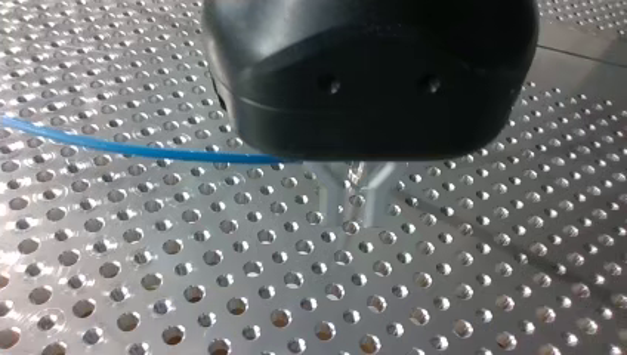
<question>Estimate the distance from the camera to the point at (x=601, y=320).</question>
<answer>around 218mm</answer>
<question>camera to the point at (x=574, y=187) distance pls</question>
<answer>around 282mm</answer>
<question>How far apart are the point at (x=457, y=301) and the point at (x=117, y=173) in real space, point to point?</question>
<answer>around 189mm</answer>
